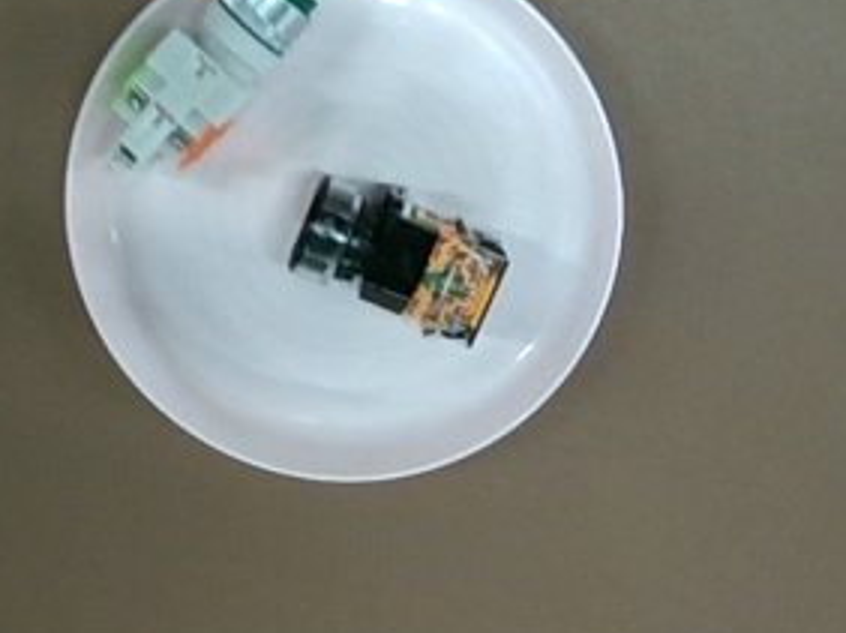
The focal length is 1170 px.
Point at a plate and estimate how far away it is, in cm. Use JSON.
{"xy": [433, 82], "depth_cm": 38.2}
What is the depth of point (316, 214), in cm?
36.9
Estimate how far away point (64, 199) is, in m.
0.403
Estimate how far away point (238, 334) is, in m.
0.409
